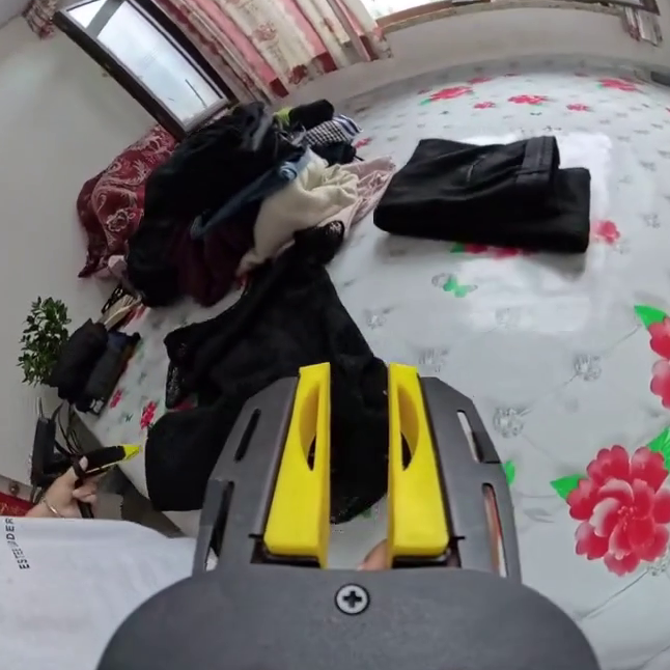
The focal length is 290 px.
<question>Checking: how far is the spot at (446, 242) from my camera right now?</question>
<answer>The range from the camera to the spot at (446, 242) is 0.494 meters.</answer>
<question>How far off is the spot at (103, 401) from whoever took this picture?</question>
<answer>The spot at (103, 401) is at a depth of 0.916 meters.</answer>
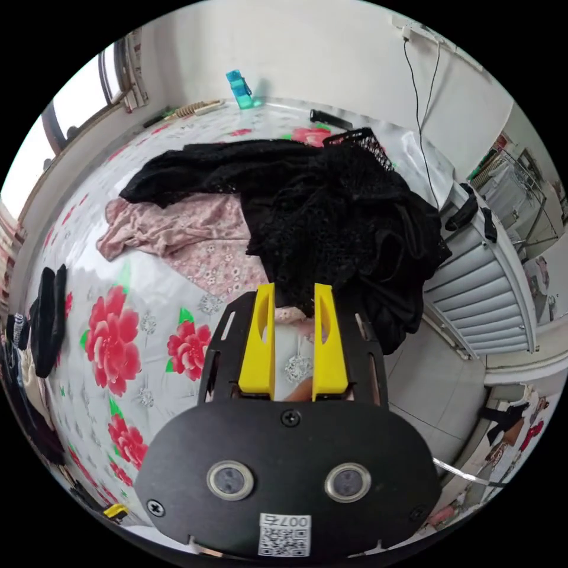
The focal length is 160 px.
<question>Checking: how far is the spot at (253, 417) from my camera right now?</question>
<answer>The range from the camera to the spot at (253, 417) is 0.044 meters.</answer>
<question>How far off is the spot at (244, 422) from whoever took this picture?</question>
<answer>The spot at (244, 422) is at a depth of 0.042 meters.</answer>
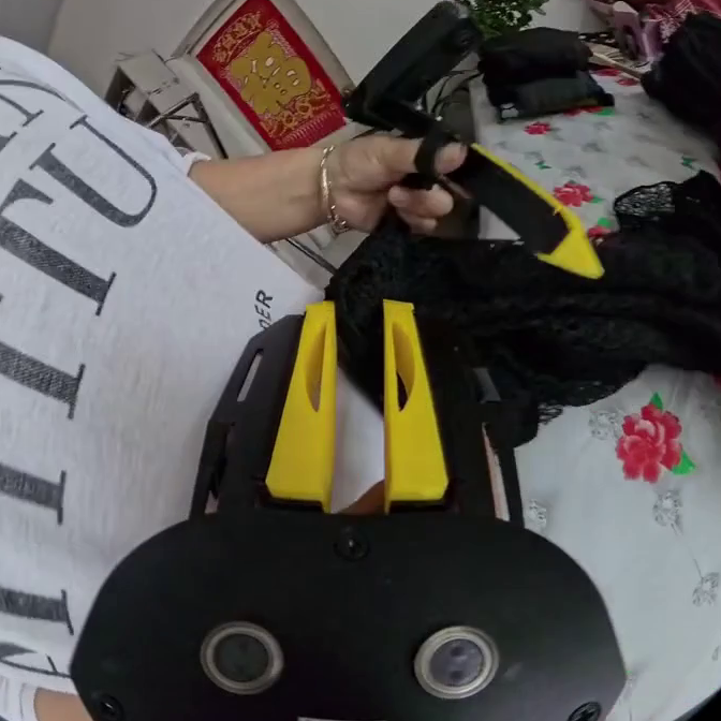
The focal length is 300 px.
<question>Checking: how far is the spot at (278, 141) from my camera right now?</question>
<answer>The range from the camera to the spot at (278, 141) is 1.723 meters.</answer>
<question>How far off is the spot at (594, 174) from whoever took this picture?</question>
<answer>The spot at (594, 174) is at a depth of 0.418 meters.</answer>
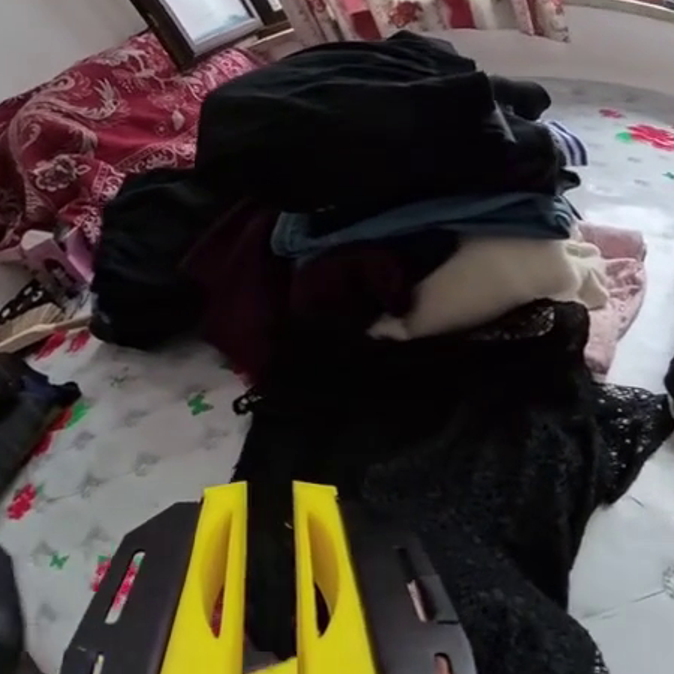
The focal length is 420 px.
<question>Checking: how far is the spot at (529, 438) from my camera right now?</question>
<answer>The range from the camera to the spot at (529, 438) is 0.453 meters.</answer>
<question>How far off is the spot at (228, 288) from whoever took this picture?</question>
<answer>The spot at (228, 288) is at a depth of 0.651 meters.</answer>
